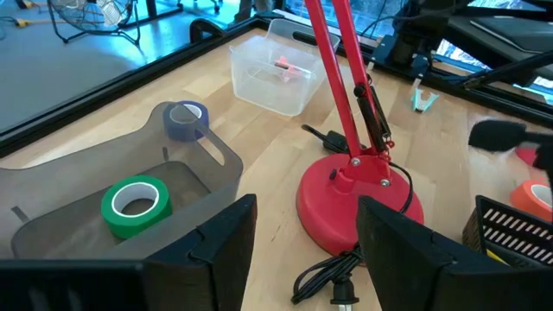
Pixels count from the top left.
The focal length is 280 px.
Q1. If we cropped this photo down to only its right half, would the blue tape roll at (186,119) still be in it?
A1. No.

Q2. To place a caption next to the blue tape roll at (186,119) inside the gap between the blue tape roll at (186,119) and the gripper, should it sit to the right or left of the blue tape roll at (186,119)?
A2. Right.

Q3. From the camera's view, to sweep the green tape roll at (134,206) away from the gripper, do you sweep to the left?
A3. Yes.

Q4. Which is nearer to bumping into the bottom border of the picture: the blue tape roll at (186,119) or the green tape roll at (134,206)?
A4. The green tape roll.

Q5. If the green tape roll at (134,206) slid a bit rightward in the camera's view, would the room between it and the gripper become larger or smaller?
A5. Smaller.

